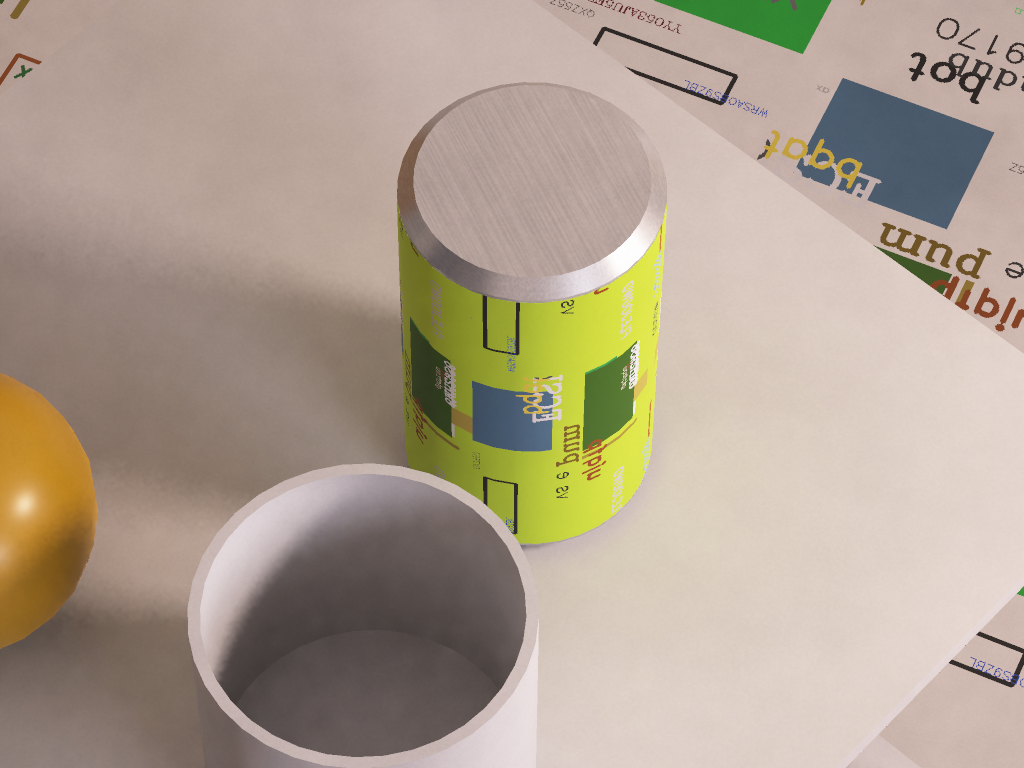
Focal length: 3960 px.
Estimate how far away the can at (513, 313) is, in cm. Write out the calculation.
True span ≈ 6.5 cm
Opposite edges: (401, 313), (659, 313)
Span in the image = 659 - 401 = 258 px
Depth = focal length * true span / span in the image = 3960 * 6.5 / 258 = 99.8 cm
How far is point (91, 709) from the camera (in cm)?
102.1
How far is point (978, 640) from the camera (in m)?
1.618
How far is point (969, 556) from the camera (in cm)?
104.8
